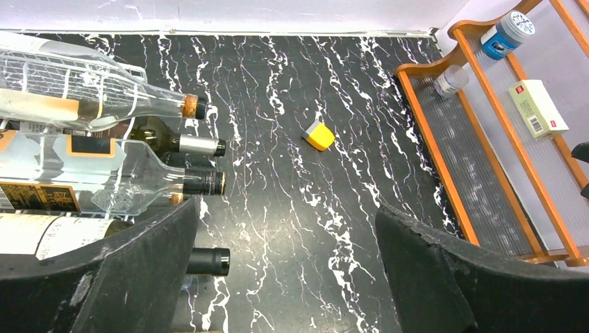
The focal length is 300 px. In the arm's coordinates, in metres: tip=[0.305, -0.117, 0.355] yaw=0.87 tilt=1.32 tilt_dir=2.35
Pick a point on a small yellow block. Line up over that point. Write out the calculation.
Small yellow block: pixel (320, 135)
Going straight down, the gripper lands at: (227, 256)
Error right in the image ~ 0.175 m
Error up in the image ~ 0.251 m
Image right, in the arm's axes = (cos(yaw), sin(yaw)) = (cos(0.87), sin(0.87)) = (0.645, 0.764)
Image up, in the arm's axes = (-sin(yaw), cos(yaw)) = (-0.764, 0.645)
Move = error right * image right + error up * image up = 0.175 * (0.645, 0.764) + 0.251 * (-0.764, 0.645) = (-0.079, 0.296) m
Goal = tip + move = (0.305, -0.117) + (-0.079, 0.296) = (0.226, 0.179) m
Length of the move = sqrt((-0.079)**2 + 0.296**2) = 0.306 m
Lined up before the move (within 0.02 m)? 0.306 >= 0.02, so no
